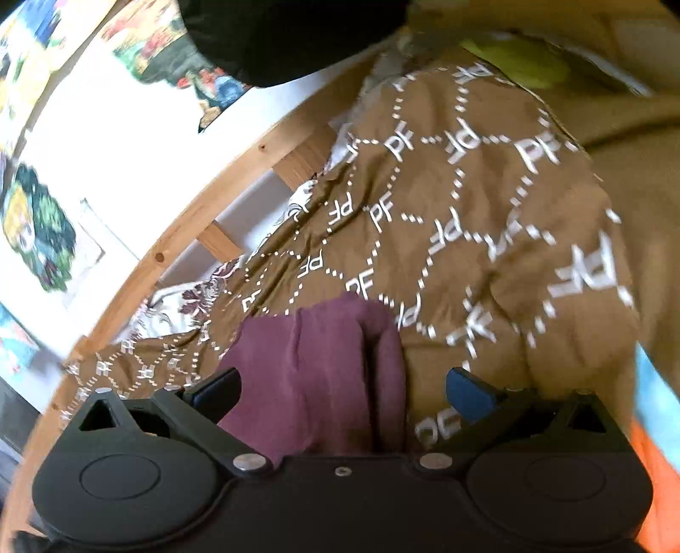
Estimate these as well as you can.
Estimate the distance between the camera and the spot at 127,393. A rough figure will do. 442 millimeters
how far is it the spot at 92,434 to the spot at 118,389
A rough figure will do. 545 millimeters
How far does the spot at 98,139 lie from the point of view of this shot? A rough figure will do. 446 millimeters
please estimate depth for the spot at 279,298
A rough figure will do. 347 millimeters
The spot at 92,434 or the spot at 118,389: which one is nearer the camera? the spot at 92,434
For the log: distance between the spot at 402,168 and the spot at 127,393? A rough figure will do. 547 millimeters
